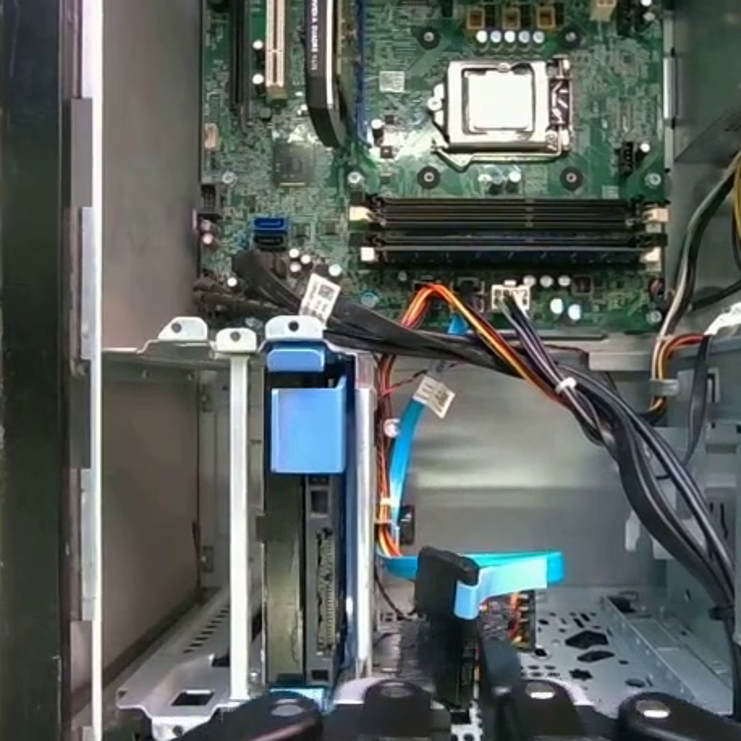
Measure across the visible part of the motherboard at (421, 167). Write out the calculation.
True span ~ 24.5 cm
Edges: (201, 167), (664, 167)
Span in pixels = 664 - 201 = 463 px
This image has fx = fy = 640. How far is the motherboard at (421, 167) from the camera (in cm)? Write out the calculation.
Distance = focal length * true span / span in pixels = 640 * 24.5 / 463 = 33.9 cm
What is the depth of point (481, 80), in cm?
33.3
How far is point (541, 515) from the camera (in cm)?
35.5
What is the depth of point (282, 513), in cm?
20.1
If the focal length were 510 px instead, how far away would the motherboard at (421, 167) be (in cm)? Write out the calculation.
Distance = focal length * true span / span in pixels = 510 * 24.5 / 463 = 27.0 cm
